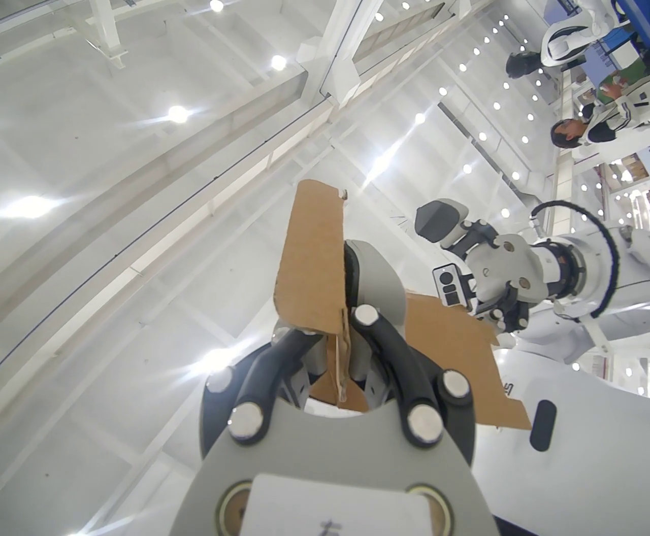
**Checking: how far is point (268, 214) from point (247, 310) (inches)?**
It comes to 64.3 inches.

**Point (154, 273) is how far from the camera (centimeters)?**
Close to 340.6 centimeters.

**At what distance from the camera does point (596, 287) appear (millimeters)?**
The depth is 234 millimeters.

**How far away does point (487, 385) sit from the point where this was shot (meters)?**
0.139 meters or so.

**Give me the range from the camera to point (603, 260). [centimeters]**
The depth is 23.1 centimeters.

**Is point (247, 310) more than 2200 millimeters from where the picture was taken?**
Yes

